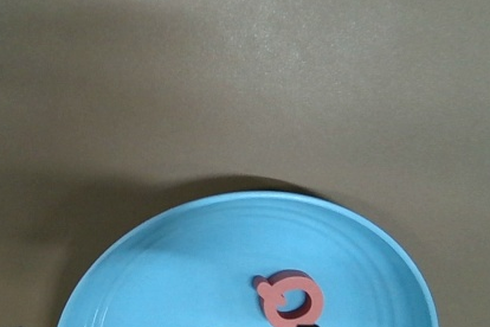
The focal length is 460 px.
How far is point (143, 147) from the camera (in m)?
0.22
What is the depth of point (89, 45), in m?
0.21
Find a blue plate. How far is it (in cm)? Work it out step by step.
Position in the image: (172, 282)
Opposite edges: (60, 319), (437, 319)
Span in the image = 437 − 60 = 377 px
Physical span ≈ 18.4 cm
Distance = focal length × physical span / span in the image = 460 × 18.4 / 377 = 22.5 cm
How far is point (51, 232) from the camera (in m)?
0.23
